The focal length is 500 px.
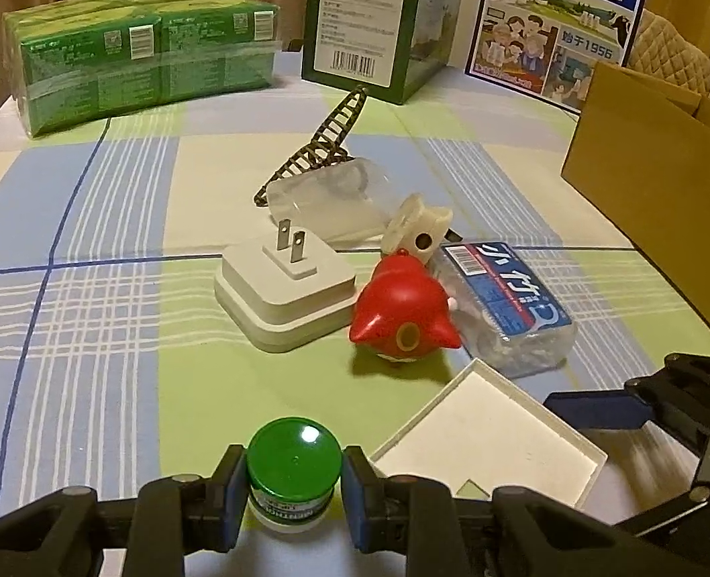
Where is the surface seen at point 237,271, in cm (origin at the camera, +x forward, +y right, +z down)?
(24.5, -5.8, -0.9)

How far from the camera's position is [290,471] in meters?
0.140

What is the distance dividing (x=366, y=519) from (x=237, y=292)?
0.167 metres

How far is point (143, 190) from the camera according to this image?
0.336 meters

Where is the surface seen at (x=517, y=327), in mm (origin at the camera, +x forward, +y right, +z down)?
(240, 81, 18)

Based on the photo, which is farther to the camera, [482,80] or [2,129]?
[482,80]

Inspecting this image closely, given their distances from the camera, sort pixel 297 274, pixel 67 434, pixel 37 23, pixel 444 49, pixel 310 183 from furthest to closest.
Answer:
pixel 444 49 → pixel 37 23 → pixel 310 183 → pixel 297 274 → pixel 67 434

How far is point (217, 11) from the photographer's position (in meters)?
0.428

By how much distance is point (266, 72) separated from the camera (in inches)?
19.80

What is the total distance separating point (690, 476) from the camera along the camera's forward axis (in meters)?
0.219

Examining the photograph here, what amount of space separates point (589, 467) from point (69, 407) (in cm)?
24.5

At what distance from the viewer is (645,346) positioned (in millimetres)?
297

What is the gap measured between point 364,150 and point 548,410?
0.284 meters

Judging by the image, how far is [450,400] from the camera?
0.771ft

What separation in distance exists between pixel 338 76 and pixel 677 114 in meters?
0.363

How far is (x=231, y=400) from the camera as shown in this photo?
217mm

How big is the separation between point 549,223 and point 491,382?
202 mm

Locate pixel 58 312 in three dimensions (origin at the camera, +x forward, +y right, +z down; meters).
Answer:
(0.237, -0.159, 0.011)

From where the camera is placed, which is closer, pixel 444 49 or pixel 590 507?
pixel 590 507

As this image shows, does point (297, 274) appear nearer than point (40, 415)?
No

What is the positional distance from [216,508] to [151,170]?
1.044ft

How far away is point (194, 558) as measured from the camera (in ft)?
0.516

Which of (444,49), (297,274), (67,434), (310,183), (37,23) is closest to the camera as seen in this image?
(67,434)
